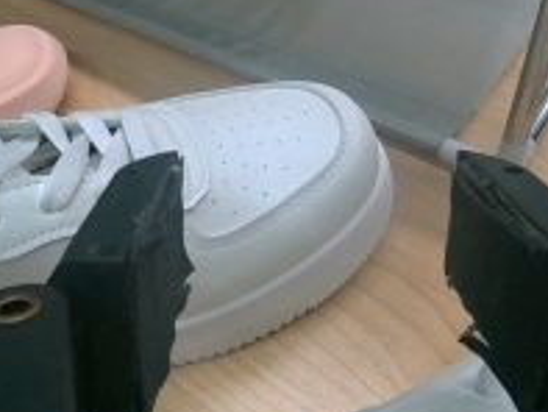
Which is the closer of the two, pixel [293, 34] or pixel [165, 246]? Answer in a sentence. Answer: Out of pixel [293, 34] and pixel [165, 246], closest to the camera is pixel [165, 246].
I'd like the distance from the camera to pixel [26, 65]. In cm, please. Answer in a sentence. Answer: In this image, the depth of pixel [26, 65] is roughly 31 cm.
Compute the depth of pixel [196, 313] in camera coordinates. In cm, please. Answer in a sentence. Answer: The camera is separated from pixel [196, 313] by 21 cm.
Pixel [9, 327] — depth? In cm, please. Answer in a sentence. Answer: The picture puts pixel [9, 327] at a depth of 6 cm.
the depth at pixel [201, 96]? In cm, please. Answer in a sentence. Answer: The picture puts pixel [201, 96] at a depth of 24 cm.
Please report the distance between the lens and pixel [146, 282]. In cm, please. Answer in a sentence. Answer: Pixel [146, 282] sits 8 cm from the camera.
